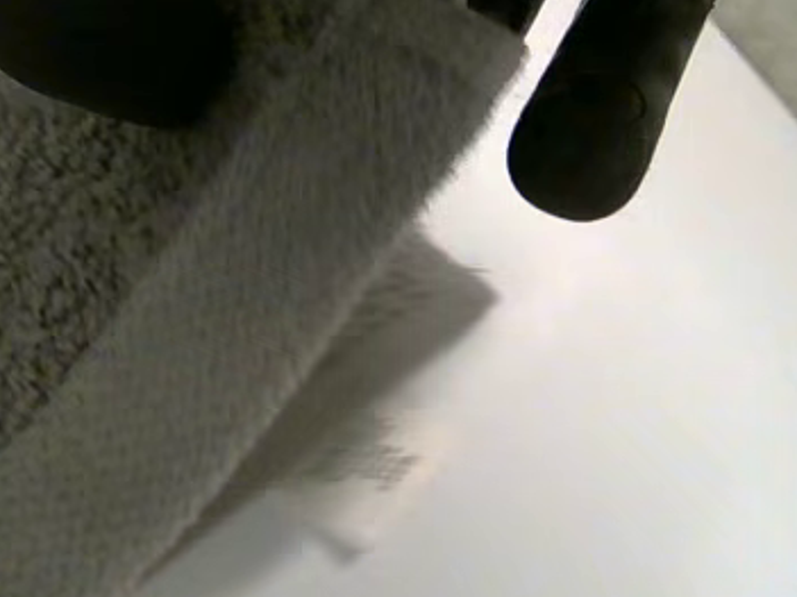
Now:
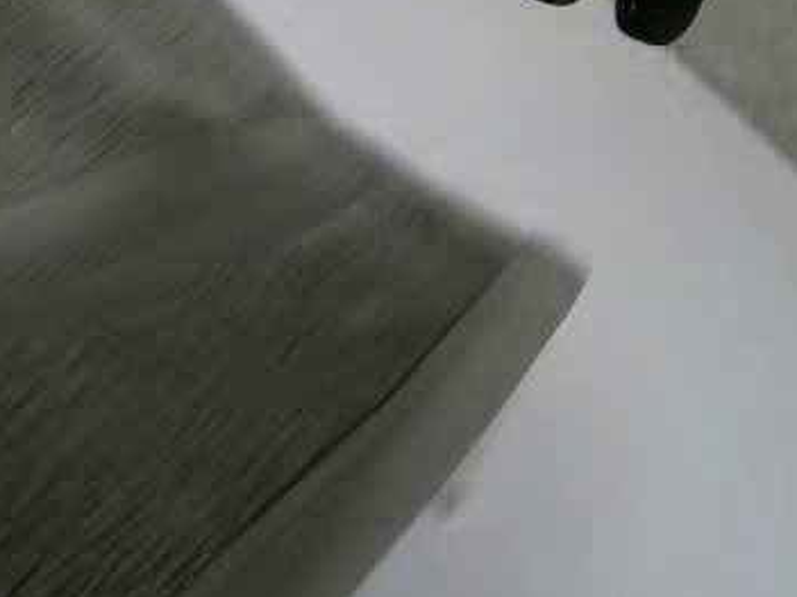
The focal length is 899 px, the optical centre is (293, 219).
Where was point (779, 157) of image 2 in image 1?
out of view
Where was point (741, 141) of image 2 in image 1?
out of view
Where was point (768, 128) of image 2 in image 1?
out of view
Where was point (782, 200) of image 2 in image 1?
out of view
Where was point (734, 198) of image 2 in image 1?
[791, 237]
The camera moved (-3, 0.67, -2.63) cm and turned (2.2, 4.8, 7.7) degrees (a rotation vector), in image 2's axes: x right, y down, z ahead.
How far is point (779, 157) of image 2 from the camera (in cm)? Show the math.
Match in image 1: out of view, so can't triangulate
Depth: about 56.1 cm
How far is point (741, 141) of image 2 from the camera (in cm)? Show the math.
Match in image 1: out of view, so can't triangulate
Depth: about 53.9 cm
